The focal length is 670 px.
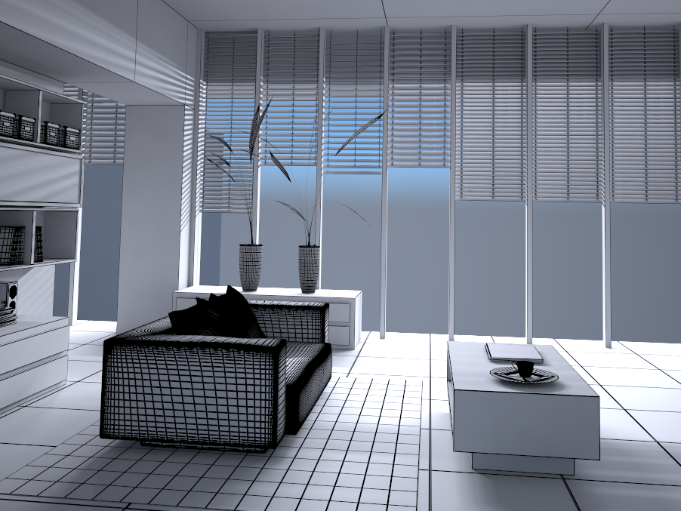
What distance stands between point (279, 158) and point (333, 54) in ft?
3.88

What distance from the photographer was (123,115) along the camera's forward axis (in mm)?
6937

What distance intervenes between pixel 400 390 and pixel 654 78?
4138 millimetres

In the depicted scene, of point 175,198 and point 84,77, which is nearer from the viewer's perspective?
point 84,77

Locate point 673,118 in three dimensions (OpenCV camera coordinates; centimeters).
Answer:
(316, -130, 615)

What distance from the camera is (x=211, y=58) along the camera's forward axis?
673 cm

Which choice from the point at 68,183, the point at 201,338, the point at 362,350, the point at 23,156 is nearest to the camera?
the point at 201,338

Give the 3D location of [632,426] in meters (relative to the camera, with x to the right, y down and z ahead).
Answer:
(1.68, 0.97, 3.96)

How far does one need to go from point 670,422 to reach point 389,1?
3853 millimetres

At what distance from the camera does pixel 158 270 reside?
6.51 metres

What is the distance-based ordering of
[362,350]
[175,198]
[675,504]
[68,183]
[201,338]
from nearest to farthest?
[675,504], [201,338], [68,183], [362,350], [175,198]

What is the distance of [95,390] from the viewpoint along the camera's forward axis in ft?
14.9

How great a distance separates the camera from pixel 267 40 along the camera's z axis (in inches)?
269

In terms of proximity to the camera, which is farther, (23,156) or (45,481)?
(23,156)

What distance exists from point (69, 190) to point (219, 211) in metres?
1.96

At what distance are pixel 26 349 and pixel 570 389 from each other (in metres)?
3.13

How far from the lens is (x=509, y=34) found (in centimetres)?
630

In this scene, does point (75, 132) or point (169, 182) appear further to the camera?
point (169, 182)

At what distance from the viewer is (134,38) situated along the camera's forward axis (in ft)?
17.2

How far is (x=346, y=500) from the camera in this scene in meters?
2.92

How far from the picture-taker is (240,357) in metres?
3.29

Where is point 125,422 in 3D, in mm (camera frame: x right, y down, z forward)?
(-1043, 801, 3389)

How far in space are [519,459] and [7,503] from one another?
2211 millimetres
